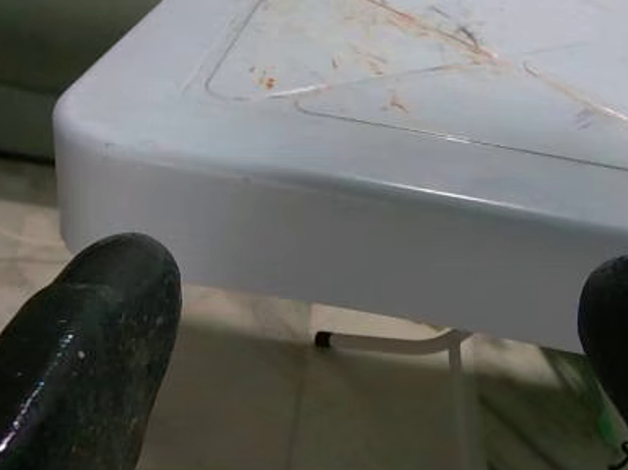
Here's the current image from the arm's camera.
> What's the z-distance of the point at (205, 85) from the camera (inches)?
8.2
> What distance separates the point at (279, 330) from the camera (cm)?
114.8
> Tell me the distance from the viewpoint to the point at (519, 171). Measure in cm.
19.2
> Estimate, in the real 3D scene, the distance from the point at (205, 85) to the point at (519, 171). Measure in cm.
9.9
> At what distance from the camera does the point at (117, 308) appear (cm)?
7.9
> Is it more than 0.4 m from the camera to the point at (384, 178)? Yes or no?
no
